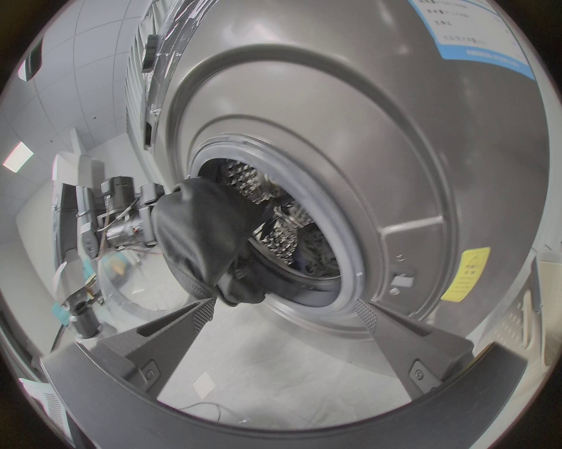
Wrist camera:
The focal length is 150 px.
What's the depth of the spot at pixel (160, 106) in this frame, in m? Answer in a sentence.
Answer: The depth of the spot at pixel (160, 106) is 0.148 metres.
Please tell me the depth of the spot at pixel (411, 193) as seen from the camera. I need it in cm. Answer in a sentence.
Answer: Seen from the camera, the spot at pixel (411, 193) lies at a depth of 6.6 centimetres.
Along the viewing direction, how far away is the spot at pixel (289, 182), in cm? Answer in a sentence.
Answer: The estimated depth of the spot at pixel (289, 182) from the camera is 11.3 centimetres.
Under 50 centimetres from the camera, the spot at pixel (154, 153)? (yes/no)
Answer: yes
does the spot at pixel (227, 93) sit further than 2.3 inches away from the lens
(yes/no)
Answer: yes
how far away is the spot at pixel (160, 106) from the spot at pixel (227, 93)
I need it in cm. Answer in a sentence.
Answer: From the spot at pixel (227, 93) to the spot at pixel (160, 106) it is 15.5 centimetres.
